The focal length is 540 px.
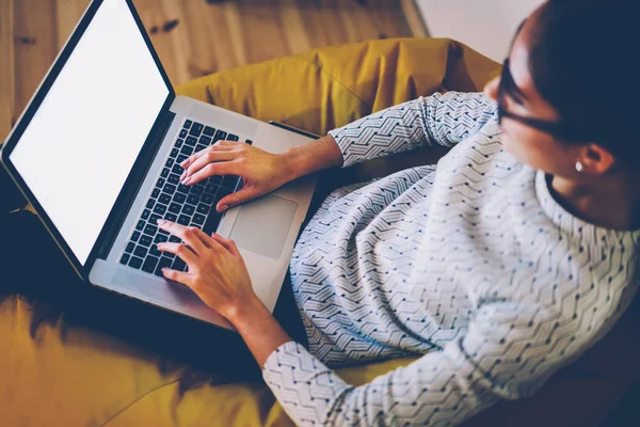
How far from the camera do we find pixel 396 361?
2.89 feet

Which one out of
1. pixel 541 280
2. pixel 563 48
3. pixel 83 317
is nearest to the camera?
pixel 563 48

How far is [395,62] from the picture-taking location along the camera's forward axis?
1221 mm

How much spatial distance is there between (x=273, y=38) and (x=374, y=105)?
787 mm

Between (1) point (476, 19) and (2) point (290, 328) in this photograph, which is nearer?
(2) point (290, 328)

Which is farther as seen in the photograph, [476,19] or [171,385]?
[476,19]

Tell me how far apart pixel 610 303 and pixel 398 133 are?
503mm

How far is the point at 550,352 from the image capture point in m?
0.65

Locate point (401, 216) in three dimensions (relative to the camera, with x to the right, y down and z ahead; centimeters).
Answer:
(14, 0, 89)

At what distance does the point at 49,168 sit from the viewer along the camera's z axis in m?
0.76

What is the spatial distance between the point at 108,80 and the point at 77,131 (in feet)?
0.37

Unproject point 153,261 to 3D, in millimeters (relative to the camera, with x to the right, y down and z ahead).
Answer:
(-278, 79, 895)

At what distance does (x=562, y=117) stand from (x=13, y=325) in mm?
904

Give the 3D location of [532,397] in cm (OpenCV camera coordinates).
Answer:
(31, 27, 78)

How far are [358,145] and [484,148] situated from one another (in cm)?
30

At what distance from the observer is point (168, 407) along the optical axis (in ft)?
2.93

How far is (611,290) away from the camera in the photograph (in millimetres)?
655

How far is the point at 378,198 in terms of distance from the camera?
0.96 m

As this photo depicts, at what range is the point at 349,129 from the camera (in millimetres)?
1044

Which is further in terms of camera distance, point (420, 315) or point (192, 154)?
point (192, 154)

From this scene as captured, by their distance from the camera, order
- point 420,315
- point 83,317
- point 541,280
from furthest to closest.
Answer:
point 83,317 → point 420,315 → point 541,280

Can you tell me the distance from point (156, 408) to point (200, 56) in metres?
1.21

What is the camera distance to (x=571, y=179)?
643 millimetres
